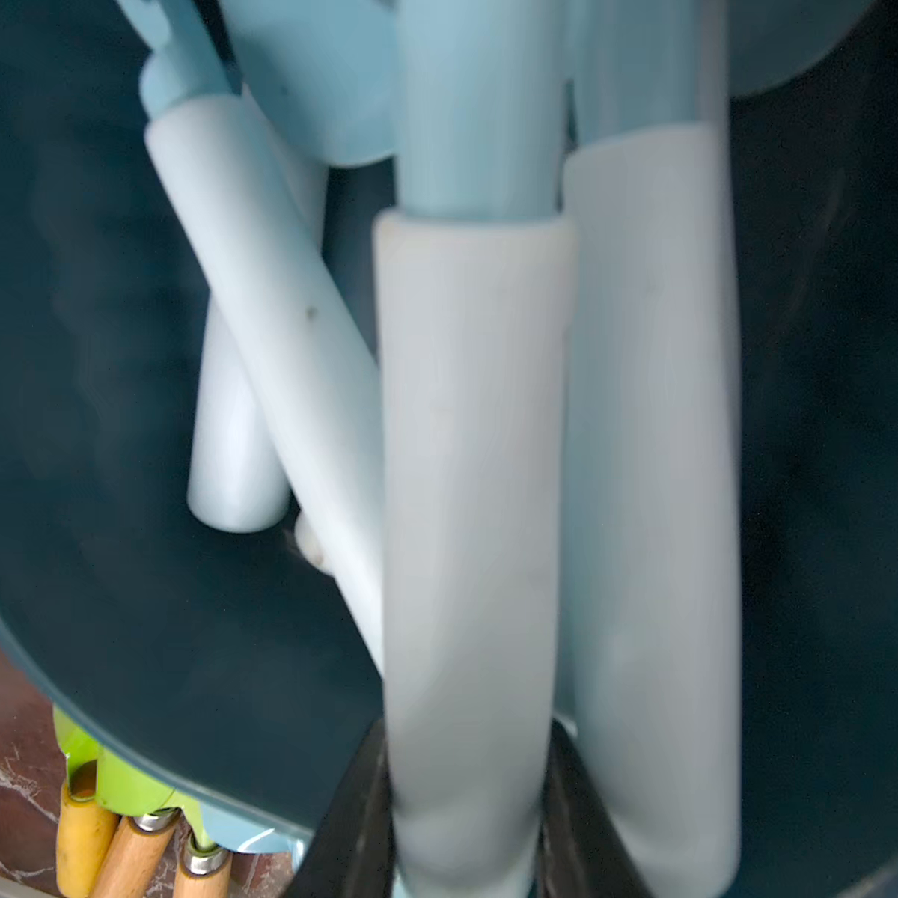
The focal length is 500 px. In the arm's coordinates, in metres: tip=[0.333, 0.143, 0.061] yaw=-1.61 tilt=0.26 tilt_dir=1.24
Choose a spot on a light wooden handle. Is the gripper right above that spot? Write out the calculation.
Light wooden handle: at (136, 849)
Going straight down, the gripper lands at: (514, 571)
Offset right in the picture: about -0.159 m
Offset up in the picture: about -0.154 m
Picture right, in the arm's axes = (cos(yaw), sin(yaw)) = (cos(-1.61), sin(-1.61)) = (-0.039, -0.999)
Picture up, in the arm's axes = (-sin(yaw), cos(yaw)) = (0.999, -0.039)
Move = offset right * picture right + offset up * picture up = -0.159 * (-0.039, -0.999) + (-0.154) * (0.999, -0.039) = (-0.148, 0.165) m
Goal = tip + move = (0.333, 0.143) + (-0.148, 0.165) = (0.185, 0.308) m
Distance to move = sqrt((-0.148)^2 + 0.165^2) = 0.222 m
Lined up (within 0.02 m)? 0.222 >= 0.02, so no
